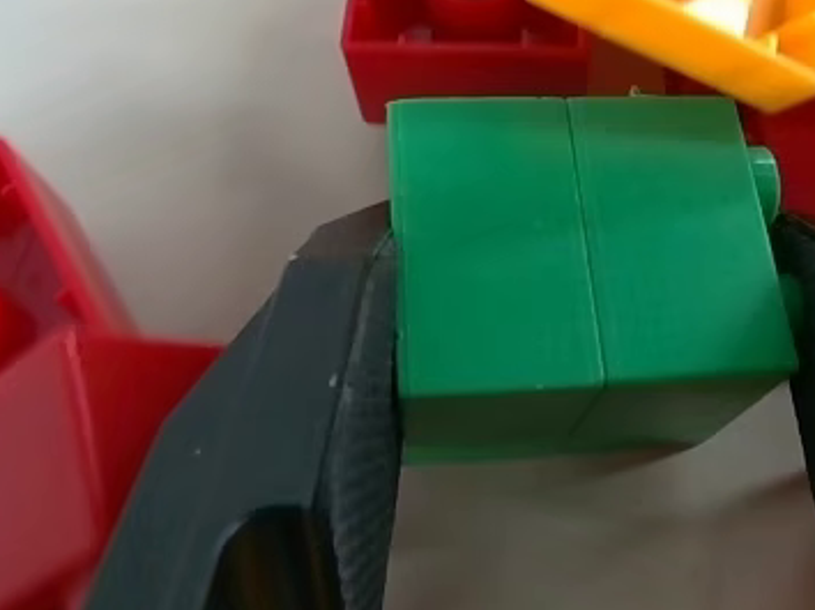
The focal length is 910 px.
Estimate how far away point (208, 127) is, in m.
0.130
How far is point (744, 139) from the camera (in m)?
0.100
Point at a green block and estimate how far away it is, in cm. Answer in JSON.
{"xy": [498, 328], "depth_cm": 8.5}
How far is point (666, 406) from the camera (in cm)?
9.4
